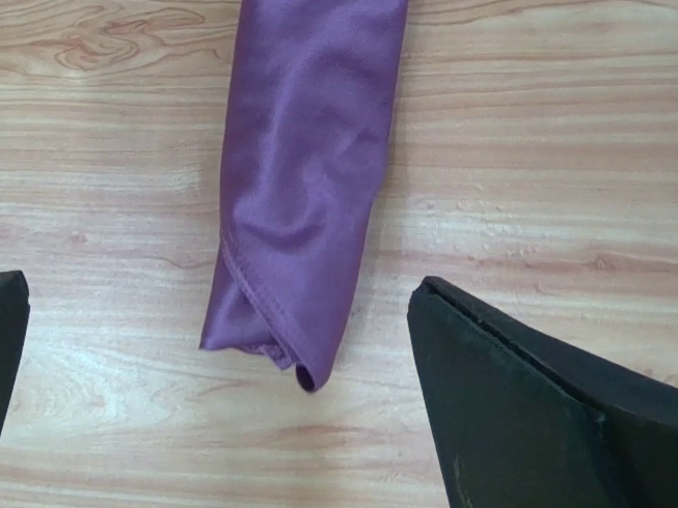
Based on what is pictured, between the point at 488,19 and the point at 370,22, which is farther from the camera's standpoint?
the point at 488,19

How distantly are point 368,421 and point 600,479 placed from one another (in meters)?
0.282

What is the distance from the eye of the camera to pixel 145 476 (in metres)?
0.362

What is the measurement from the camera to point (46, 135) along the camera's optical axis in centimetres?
33.8

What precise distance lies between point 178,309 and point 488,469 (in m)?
0.261

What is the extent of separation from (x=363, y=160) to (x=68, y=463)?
234 millimetres

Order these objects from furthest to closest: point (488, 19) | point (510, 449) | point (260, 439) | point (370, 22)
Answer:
point (260, 439) → point (488, 19) → point (370, 22) → point (510, 449)

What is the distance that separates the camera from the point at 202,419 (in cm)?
35.7

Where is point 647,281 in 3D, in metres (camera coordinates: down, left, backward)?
(0.012, -0.142, -0.347)

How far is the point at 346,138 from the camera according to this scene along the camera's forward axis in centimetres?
31.2

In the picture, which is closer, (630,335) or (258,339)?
(258,339)

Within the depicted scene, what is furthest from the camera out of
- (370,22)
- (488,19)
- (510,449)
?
(488,19)

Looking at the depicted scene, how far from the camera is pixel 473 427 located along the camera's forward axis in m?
0.118

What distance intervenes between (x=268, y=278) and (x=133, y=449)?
13.9 centimetres

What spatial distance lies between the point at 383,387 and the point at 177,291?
4.60 inches

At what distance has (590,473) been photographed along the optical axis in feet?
0.274

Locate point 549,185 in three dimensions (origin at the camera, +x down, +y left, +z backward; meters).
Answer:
(-0.034, -0.098, -0.341)

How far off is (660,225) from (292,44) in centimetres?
19.3

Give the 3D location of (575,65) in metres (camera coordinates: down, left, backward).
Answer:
(-0.089, -0.109, -0.334)

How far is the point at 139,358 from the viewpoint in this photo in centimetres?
35.3

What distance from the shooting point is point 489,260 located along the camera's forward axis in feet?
1.135

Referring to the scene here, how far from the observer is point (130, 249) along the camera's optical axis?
1.134 feet

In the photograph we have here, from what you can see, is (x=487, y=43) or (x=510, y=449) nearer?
(x=510, y=449)
